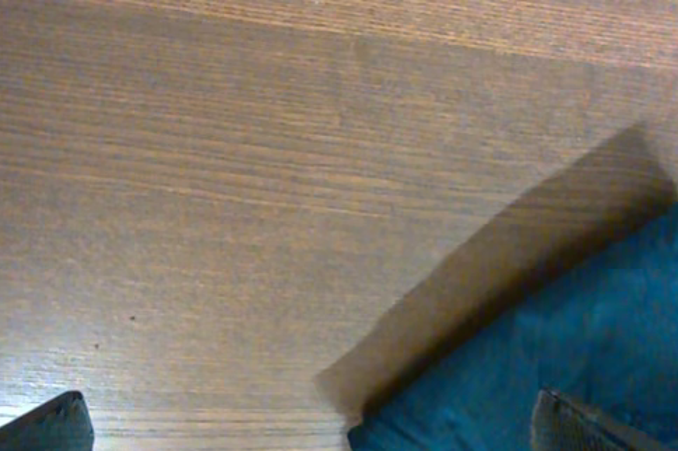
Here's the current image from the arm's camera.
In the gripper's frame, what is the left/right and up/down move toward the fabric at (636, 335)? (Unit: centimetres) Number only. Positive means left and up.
[-18.2, -8.2]

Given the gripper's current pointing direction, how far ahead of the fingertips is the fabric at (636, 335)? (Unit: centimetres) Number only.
13.8

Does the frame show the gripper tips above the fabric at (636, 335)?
no

